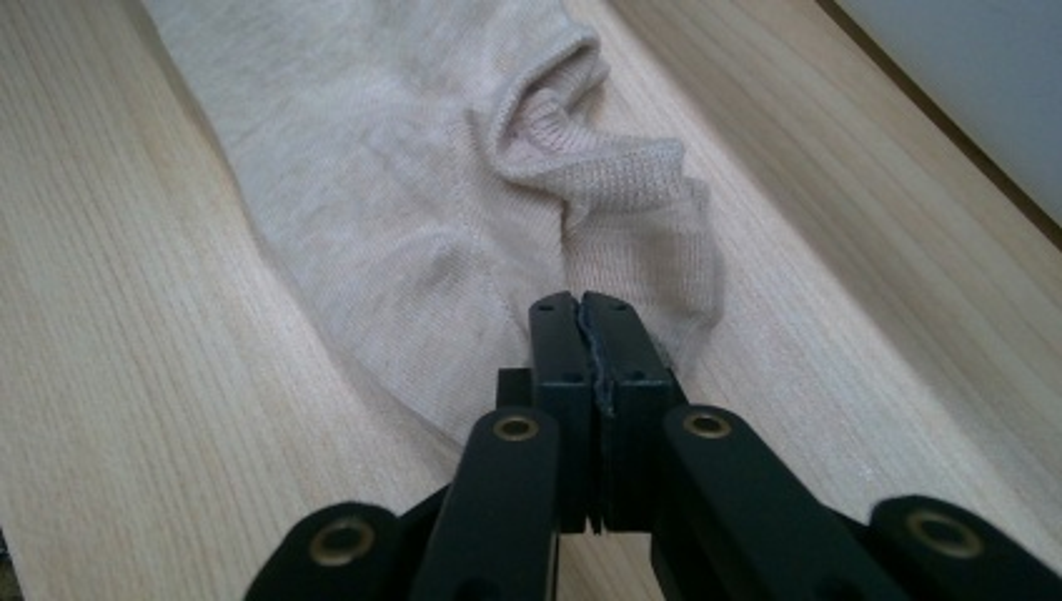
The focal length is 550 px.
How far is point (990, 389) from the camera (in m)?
0.11
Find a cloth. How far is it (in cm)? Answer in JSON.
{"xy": [447, 201], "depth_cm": 11.6}
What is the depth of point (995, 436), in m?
0.11
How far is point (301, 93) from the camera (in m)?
0.14
